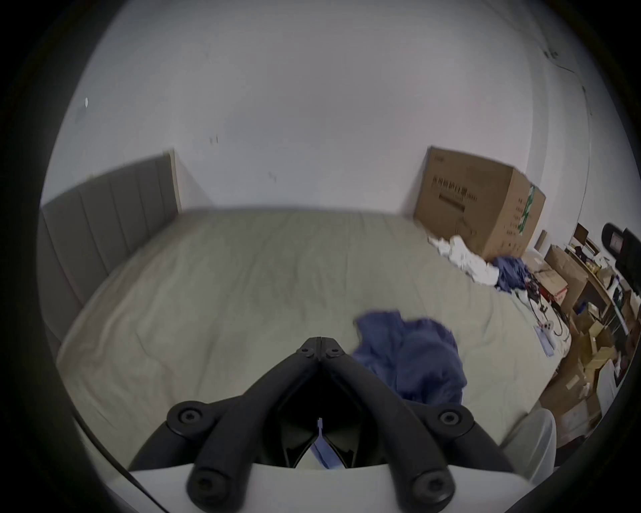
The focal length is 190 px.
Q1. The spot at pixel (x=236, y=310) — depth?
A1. About 395 millimeters.

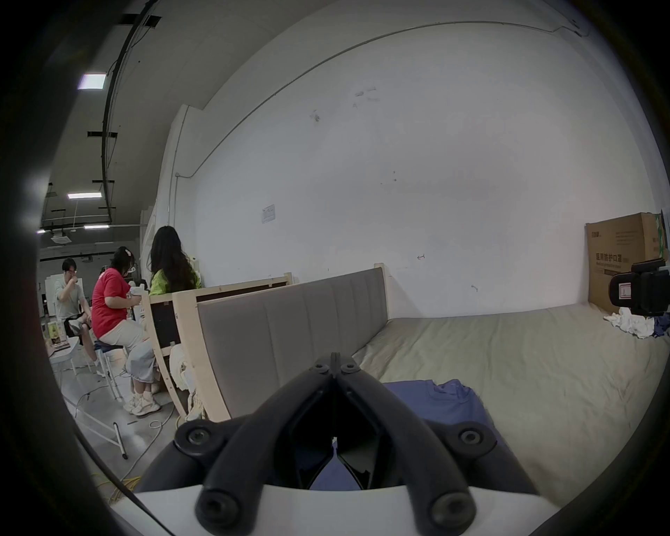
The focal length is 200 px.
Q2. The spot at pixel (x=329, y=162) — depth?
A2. About 1496 millimeters.

